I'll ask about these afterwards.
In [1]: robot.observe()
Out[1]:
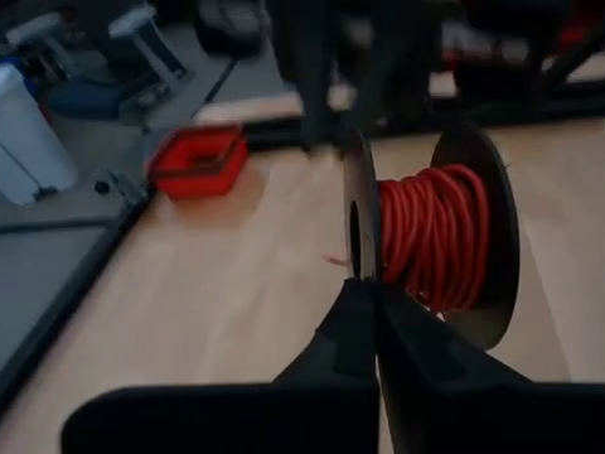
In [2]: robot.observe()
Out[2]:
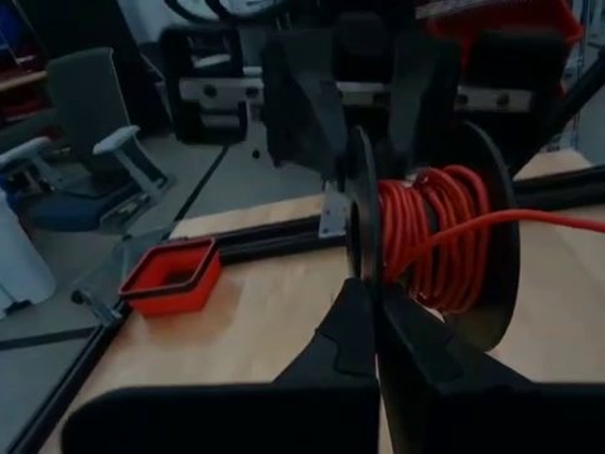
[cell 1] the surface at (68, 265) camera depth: 73 inches
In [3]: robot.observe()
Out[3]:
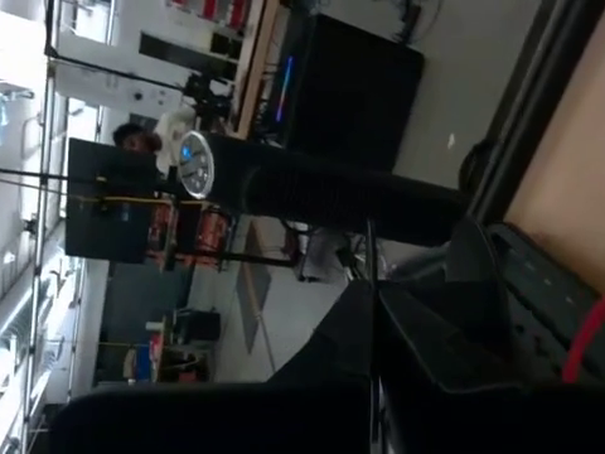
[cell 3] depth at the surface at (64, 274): 181 inches
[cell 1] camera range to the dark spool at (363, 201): 5 inches
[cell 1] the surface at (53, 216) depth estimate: 86 inches
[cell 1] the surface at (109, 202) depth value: 85 inches
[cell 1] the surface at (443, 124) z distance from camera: 21 inches
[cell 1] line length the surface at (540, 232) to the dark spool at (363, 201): 13 inches
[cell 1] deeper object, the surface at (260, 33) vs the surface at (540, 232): the surface at (540, 232)
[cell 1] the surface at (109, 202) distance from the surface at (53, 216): 12 inches
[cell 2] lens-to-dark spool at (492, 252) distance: 4 inches
